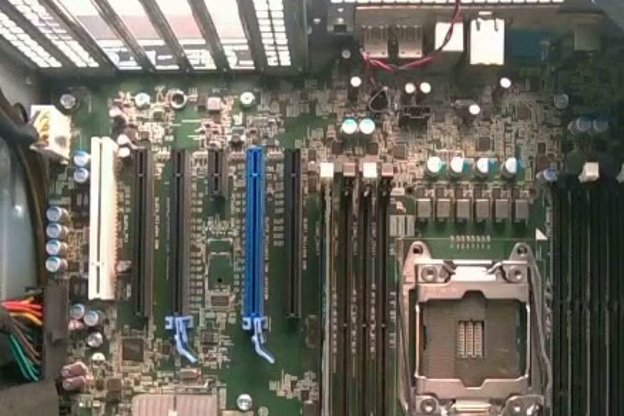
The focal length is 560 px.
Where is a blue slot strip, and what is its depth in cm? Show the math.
Pixel: (252, 305)
Opposite edges: (247, 150), (259, 355)
Size in pixels = √((259 - 247)² + (355 - 150)²) = 205 px
True size ≈ 10.9 cm
Distance = focal length · true size / size in pixels = 560 · 10.9 / 205 = 29.8 cm
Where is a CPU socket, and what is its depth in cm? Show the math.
Pixel: (473, 361)
Opposite edges: (401, 337), (543, 339)
Size in pixels = √((543 - 401)² + (339 - 337)²) = 142 px
True size ≈ 7.7 cm
Distance = focal length · true size / size in pixels = 560 · 7.7 / 142 = 30.4 cm
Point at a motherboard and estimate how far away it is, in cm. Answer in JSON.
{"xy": [351, 277], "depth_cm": 30.5}
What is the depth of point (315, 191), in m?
0.308
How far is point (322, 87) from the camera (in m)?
0.310
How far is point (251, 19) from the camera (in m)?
0.247
